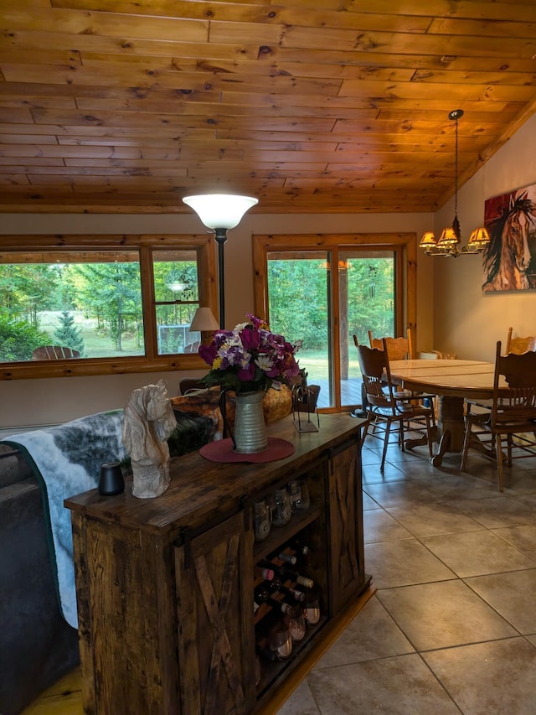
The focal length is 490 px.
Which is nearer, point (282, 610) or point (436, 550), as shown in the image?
point (282, 610)

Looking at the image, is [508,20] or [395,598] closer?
[395,598]

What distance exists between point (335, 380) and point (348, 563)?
3.76 m

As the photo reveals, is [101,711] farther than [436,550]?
No

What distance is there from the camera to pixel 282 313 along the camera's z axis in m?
5.65

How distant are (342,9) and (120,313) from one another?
3484mm

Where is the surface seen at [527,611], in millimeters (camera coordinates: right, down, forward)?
(1104, 1081, 2094)

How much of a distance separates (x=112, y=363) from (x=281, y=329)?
190 centimetres

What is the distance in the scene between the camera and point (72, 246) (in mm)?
5105

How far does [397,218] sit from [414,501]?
3.58 metres

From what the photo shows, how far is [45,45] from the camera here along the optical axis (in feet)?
10.2

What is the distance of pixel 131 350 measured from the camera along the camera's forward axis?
535cm

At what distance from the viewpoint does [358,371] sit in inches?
231

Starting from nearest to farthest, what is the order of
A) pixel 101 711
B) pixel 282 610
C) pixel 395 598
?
1. pixel 101 711
2. pixel 282 610
3. pixel 395 598

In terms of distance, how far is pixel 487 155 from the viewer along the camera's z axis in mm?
4719

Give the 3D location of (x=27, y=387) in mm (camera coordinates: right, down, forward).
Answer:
(-2464, 308, 5031)

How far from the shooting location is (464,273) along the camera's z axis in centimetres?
525

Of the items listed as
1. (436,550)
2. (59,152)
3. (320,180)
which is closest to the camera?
(436,550)

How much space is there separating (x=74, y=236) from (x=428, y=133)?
11.7 ft

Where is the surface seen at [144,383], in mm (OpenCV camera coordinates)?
(-1336, 281, 5316)

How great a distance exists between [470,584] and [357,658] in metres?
0.76

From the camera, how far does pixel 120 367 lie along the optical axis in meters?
5.23

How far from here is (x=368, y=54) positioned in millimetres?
3447
